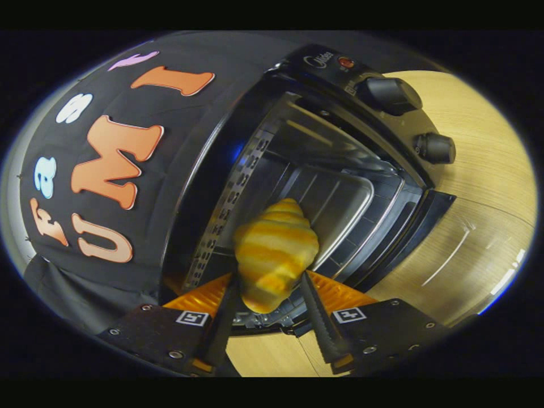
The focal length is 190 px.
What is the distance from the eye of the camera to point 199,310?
0.253ft

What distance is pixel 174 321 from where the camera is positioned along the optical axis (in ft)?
0.19

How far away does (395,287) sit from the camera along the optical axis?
141 millimetres

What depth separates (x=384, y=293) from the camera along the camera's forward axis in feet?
0.48

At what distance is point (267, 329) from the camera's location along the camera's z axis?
20.3 centimetres

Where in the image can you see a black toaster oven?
[331,73]

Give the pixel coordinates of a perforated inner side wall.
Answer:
(228, 198)

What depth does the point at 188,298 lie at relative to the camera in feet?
0.29

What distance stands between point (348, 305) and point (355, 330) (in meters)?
0.03

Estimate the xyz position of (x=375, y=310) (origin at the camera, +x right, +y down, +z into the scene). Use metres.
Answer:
(0.050, 0.057, 0.064)

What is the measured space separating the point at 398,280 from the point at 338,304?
114 mm

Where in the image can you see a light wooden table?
(484,187)

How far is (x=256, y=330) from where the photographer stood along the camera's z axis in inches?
7.90

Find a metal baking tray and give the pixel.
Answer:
(336, 198)

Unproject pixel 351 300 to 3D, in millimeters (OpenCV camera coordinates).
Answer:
(45, 61, 83)

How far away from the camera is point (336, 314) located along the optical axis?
6.7 centimetres
